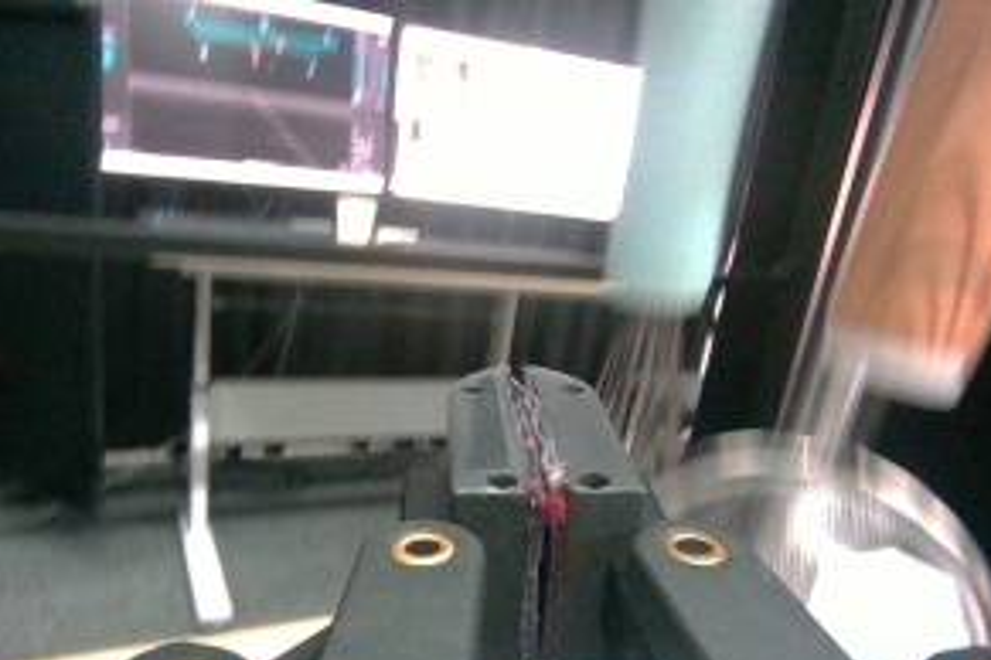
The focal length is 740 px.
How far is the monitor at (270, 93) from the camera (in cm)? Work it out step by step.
Physical span ≈ 54.7 cm
Opposite edges: (103, 86), (385, 99)
Span in pixels = √((385 − 103)² + (99 − 86)²) = 282 px
Depth = focal length × physical span / span in pixels = 740 × 54.7 / 282 = 143.5 cm
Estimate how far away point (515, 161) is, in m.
1.719
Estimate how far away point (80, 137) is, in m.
1.362
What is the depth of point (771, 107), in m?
1.410
